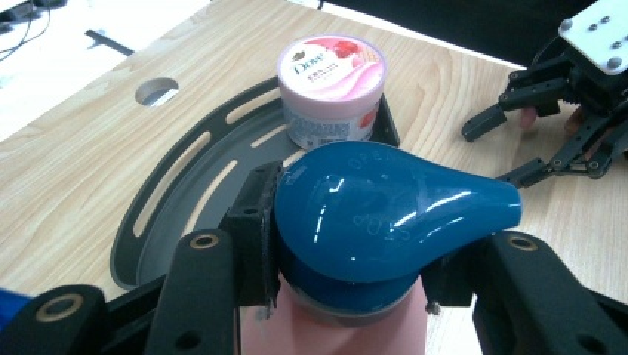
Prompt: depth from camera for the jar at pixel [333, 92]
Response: Roughly 0.261 metres.

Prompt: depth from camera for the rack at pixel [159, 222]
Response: Roughly 0.274 metres.

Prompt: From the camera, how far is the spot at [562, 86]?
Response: Roughly 0.266 metres.

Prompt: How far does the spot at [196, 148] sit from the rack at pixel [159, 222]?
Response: Roughly 0.076 metres.

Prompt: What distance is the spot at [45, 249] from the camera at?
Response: Roughly 0.263 metres.

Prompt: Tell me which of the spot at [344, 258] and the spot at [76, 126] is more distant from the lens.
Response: The spot at [76, 126].

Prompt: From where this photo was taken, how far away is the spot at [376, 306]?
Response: Roughly 0.082 metres.

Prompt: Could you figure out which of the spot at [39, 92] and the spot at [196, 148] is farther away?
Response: The spot at [39, 92].

